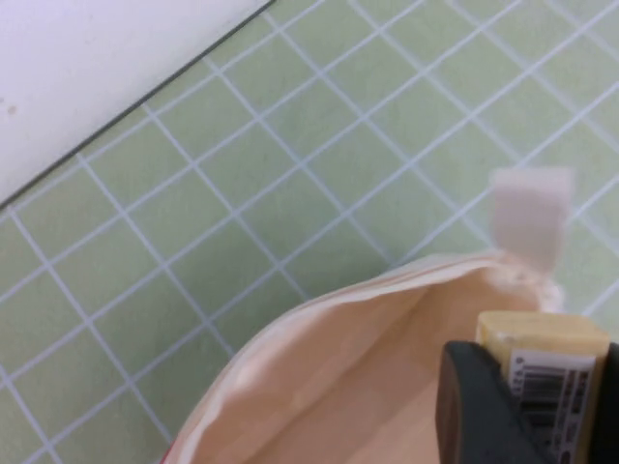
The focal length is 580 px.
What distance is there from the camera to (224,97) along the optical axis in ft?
1.235

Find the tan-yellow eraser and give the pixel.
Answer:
(542, 338)

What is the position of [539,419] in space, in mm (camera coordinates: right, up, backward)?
(42, -32, -106)

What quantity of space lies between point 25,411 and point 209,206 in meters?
0.148

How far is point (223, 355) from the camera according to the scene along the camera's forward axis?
317mm

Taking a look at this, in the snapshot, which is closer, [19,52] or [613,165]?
[19,52]

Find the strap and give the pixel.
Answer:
(529, 214)

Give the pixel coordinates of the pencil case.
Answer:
[329,388]

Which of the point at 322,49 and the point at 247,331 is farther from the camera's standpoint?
the point at 322,49

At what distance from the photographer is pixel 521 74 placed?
0.375 metres

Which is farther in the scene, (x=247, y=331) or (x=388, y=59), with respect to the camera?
(x=388, y=59)

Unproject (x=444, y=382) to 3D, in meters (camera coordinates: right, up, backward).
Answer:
(0.026, -0.027, -0.110)

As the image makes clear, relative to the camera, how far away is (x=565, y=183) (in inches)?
13.44

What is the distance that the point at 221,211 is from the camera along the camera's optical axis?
34.8 cm

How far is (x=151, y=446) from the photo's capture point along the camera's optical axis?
11.91 inches

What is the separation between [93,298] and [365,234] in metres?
0.159

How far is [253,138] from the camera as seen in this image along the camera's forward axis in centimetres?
36.5

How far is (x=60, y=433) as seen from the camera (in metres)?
0.307

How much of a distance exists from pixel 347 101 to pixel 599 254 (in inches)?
6.81

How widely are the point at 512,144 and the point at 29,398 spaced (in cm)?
31.1
